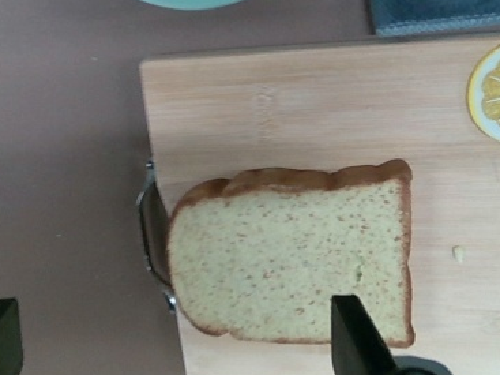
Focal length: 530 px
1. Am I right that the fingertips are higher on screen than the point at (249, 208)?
No.
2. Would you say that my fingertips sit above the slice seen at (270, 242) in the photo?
No.
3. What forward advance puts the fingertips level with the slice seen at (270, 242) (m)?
Roughly 0.140 metres.
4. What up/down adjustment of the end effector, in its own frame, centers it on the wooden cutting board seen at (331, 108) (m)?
Up by 0.046 metres.
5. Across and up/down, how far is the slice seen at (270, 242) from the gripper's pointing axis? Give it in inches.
Right by 1.8 inches, down by 1.3 inches.
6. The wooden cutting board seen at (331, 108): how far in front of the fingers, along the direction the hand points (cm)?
Roughly 13.4 centimetres.
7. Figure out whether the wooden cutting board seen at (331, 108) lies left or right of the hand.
Right.
